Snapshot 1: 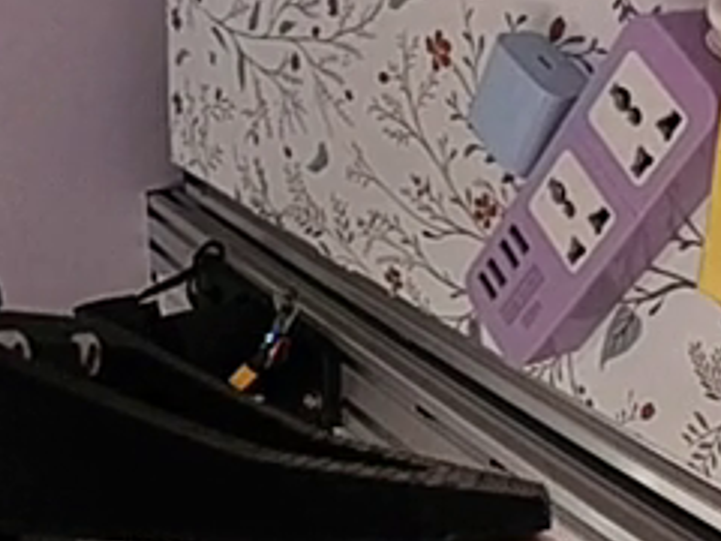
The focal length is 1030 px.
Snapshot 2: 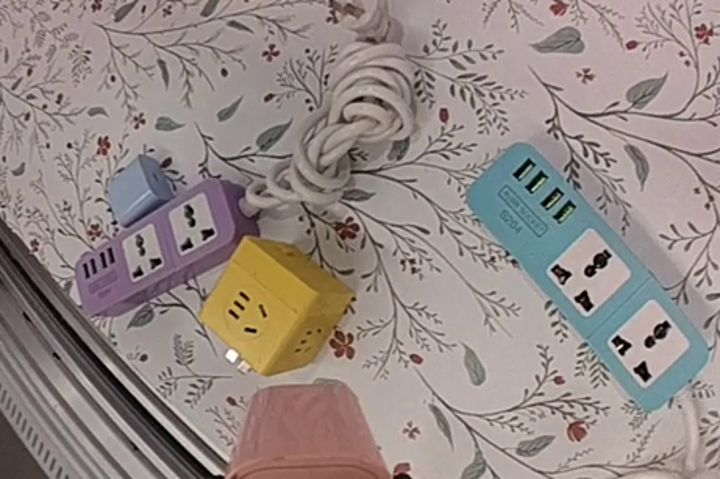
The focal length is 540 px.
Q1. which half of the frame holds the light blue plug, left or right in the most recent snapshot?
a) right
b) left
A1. b

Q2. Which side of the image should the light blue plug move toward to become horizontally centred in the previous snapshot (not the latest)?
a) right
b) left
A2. b

